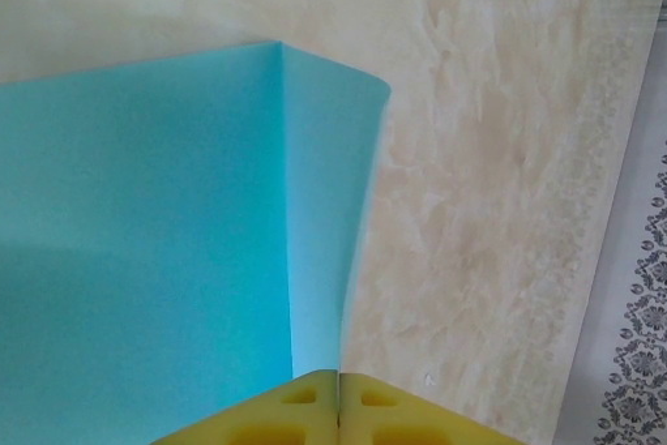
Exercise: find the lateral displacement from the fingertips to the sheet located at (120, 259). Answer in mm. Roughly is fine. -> About 50 mm to the left, I think.
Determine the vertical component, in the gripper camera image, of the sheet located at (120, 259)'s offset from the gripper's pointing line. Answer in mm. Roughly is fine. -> Moving 10 mm up aligns it.
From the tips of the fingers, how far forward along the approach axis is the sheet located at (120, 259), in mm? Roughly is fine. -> 32 mm or so.
